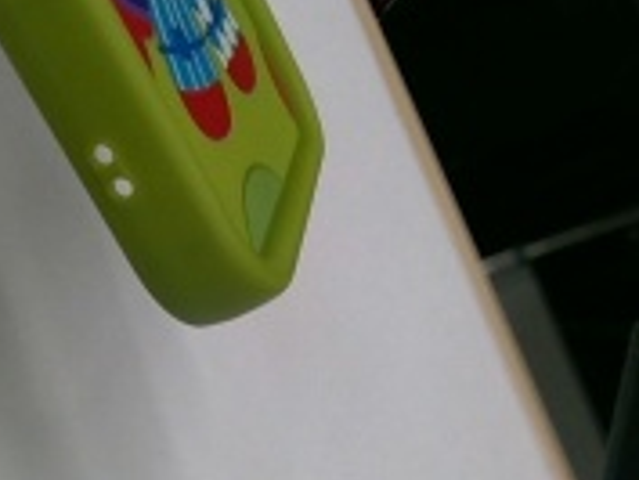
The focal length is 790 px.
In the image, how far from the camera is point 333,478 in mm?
257

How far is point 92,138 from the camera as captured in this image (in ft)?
0.305

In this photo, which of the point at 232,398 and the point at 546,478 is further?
the point at 546,478

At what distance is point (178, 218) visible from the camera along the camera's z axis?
0.097 metres

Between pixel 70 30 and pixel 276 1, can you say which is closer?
pixel 70 30

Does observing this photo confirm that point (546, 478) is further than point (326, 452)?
Yes

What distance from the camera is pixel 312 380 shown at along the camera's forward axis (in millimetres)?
268

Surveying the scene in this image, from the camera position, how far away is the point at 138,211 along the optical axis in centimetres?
9.6

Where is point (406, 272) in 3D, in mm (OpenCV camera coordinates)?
(37, 15, 372)

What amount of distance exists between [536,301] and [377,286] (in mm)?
1281

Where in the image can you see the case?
(175,81)

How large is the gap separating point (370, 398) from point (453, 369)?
86mm

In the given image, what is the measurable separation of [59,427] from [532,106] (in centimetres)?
148.3

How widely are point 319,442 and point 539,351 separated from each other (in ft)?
4.475

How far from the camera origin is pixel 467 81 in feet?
5.321

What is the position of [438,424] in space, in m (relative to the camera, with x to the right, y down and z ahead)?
(0.048, 0.076, 0.339)

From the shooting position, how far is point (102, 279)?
0.198 meters

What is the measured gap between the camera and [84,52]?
0.297 feet
